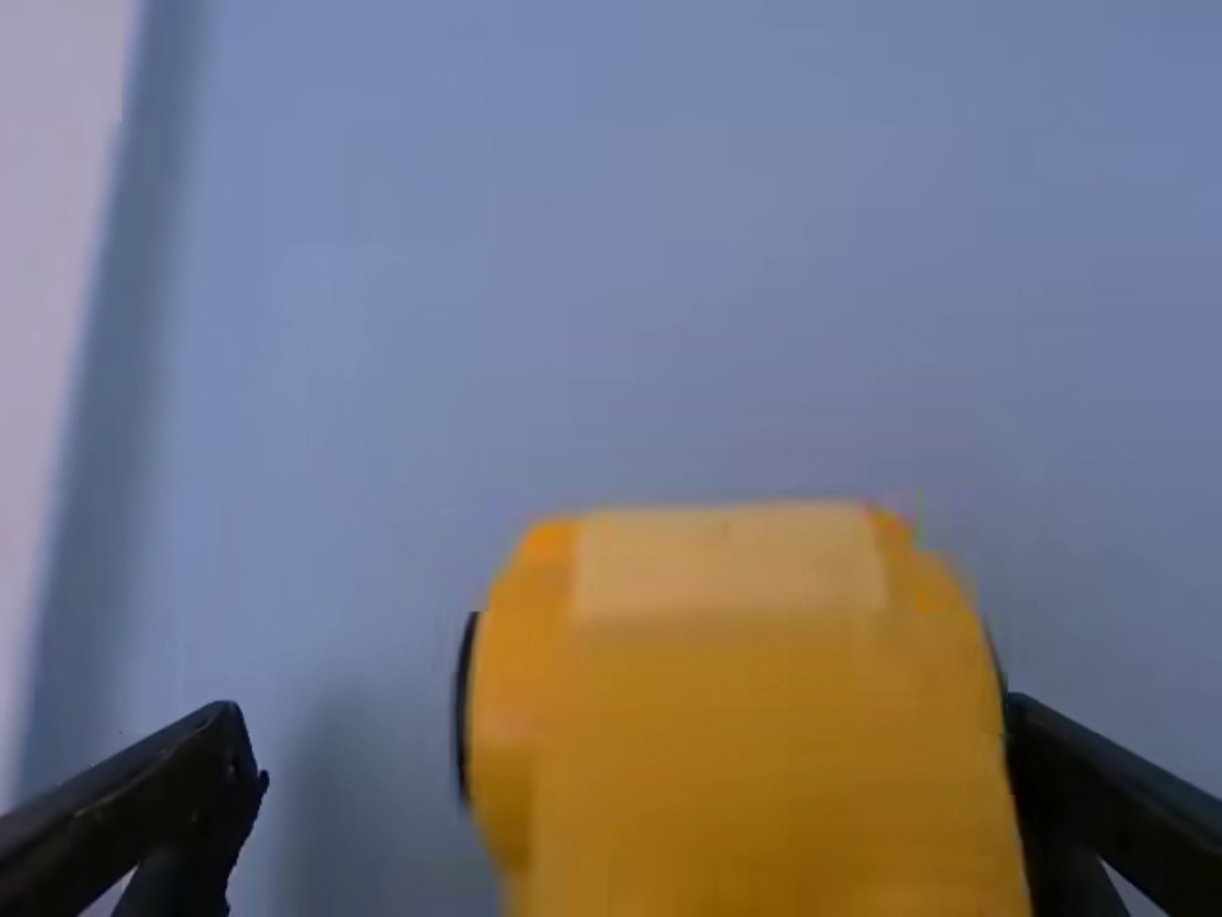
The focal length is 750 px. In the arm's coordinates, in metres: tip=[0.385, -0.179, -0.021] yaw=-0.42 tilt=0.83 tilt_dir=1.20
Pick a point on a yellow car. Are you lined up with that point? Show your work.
Yellow car: at (762, 726)
Going straight down, the gripper lands at: (618, 742)
Gap right in the picture ≈ 0.015 m
Gap up in the picture ≈ 0.001 m
Picture right, in the arm's axes = (cos(yaw), sin(yaw)) = (cos(-0.42), sin(-0.42)) = (0.913, -0.408)
Picture up, in the arm's axes = (-sin(yaw), cos(yaw)) = (0.408, 0.913)
Move = gap right * picture right + gap up * picture up = 0.015 * (0.913, -0.408) + 0.001 * (0.408, 0.913) = (0.014, -0.005) m
Target = tip + move = (0.385, -0.179) + (0.014, -0.005) = (0.399, -0.184) m
Distance to move = sqrt(0.014^2 + (-0.005)^2) = 0.015 m
Lined up (within 0.02 m)? 0.015 < 0.02, so yes
